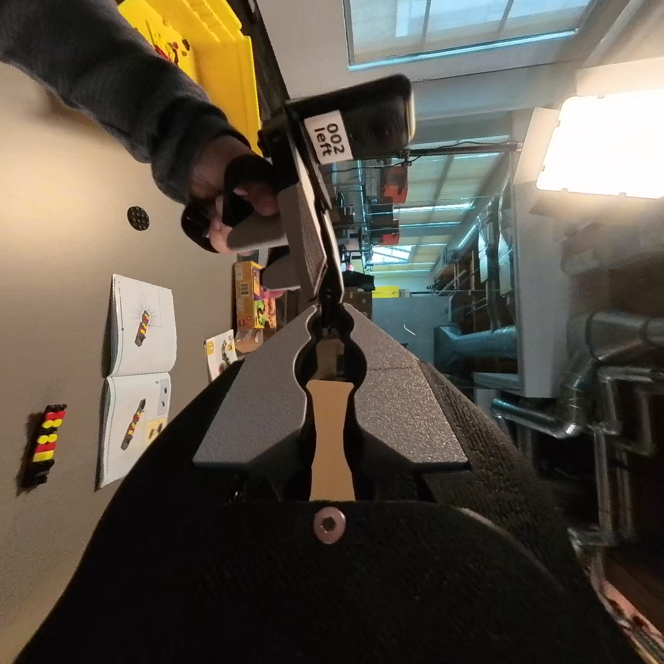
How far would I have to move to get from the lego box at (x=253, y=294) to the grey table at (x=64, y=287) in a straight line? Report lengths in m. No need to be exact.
approximately 0.36m

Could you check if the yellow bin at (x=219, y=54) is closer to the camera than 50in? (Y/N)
Y

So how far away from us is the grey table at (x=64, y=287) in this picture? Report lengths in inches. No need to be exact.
approximately 12in

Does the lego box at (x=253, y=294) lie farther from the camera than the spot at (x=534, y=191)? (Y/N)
N

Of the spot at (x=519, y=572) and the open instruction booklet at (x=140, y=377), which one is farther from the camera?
the open instruction booklet at (x=140, y=377)

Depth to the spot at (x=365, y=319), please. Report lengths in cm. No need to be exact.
approximately 12cm

